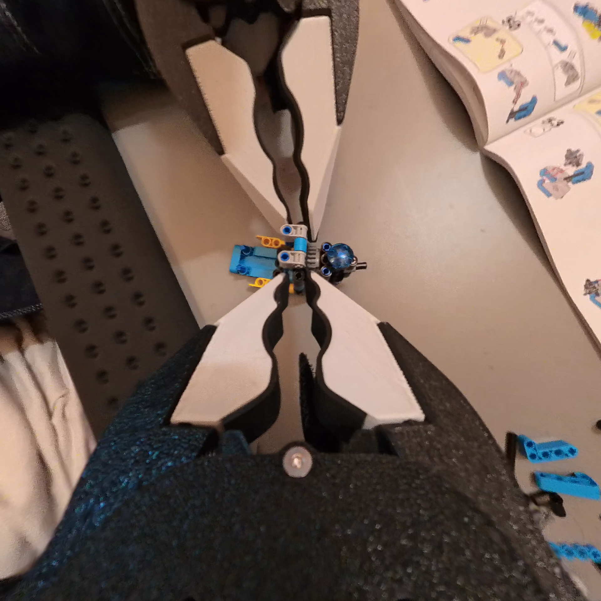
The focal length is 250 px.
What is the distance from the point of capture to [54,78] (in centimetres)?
19.3

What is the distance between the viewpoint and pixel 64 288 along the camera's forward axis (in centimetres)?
19.6

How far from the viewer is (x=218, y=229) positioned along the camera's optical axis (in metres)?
0.213

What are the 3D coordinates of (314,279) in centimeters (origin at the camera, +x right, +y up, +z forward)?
(0.7, 1.0, 12.3)

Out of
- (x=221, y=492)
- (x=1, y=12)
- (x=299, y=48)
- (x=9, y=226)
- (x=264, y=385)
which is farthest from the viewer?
(x=9, y=226)

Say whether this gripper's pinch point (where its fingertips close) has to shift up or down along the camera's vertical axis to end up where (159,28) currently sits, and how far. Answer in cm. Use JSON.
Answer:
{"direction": "up", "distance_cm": 9.7}

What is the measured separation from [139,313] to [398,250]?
206mm

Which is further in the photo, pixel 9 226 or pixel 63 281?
pixel 9 226

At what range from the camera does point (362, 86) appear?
20.4 centimetres

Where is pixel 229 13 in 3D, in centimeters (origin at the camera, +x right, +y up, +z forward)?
(-3.1, 12.5, 11.0)

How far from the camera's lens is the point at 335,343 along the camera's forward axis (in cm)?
8.6

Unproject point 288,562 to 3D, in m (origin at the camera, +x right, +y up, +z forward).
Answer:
(-0.002, -0.041, 0.039)

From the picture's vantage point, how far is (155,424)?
2.45 inches

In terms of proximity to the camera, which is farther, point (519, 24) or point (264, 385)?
point (519, 24)

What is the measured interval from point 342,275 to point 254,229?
0.304 ft

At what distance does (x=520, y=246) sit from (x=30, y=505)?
16.50 inches

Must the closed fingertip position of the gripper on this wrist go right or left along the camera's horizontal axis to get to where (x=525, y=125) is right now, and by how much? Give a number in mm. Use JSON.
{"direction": "right", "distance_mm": 166}

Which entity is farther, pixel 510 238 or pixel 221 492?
pixel 510 238

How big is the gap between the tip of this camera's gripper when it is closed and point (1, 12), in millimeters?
245

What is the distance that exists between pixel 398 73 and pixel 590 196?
16.6cm

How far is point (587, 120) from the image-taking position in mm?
172

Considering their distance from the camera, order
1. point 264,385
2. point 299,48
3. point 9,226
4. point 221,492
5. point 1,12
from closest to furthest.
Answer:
point 221,492 < point 264,385 < point 299,48 < point 1,12 < point 9,226

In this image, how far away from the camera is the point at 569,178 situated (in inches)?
6.81

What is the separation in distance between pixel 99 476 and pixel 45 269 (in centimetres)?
22.2

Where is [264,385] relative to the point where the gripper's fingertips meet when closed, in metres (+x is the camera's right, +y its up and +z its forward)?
(-0.009, -0.039, -0.081)

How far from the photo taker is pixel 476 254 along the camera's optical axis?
0.190 metres

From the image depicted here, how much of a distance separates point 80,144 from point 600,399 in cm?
43.7
